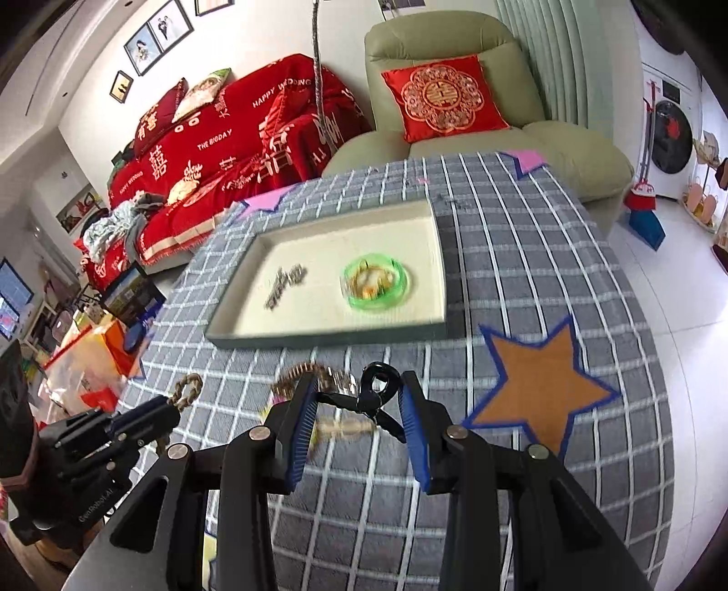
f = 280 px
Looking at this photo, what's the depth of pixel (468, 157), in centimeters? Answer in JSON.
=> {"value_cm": 47.2}
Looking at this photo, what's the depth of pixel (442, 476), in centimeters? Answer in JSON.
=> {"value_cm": 6.3}
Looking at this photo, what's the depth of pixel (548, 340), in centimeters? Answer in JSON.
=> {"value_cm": 21.8}
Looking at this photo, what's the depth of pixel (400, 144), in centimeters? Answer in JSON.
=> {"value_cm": 84.7}
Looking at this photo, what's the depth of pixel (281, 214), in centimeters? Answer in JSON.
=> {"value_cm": 52.6}
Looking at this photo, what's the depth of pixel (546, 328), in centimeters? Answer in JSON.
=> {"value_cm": 22.6}
